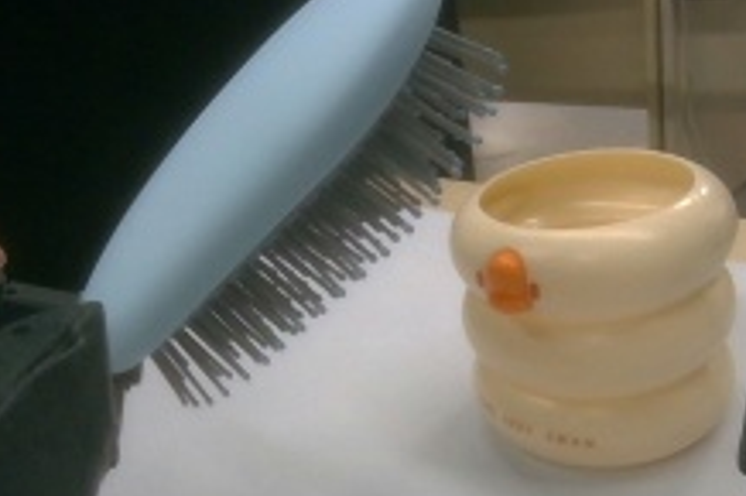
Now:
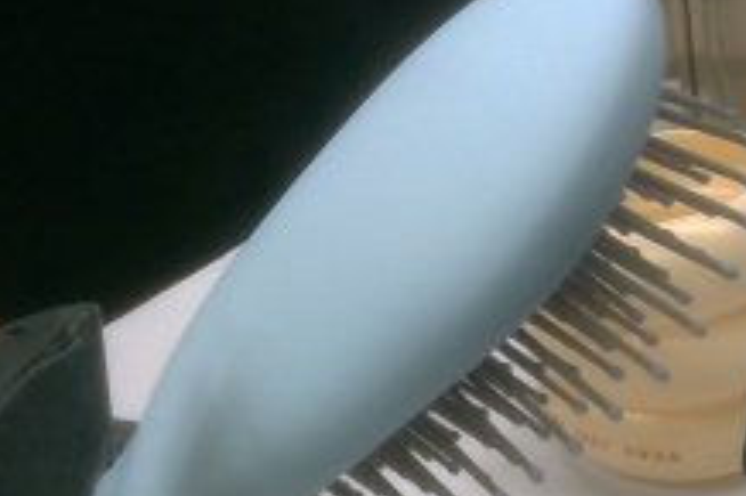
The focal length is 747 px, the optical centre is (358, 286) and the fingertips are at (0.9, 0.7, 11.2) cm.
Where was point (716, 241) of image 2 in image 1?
[631, 248]
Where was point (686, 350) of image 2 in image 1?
[601, 346]
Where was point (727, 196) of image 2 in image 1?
[645, 210]
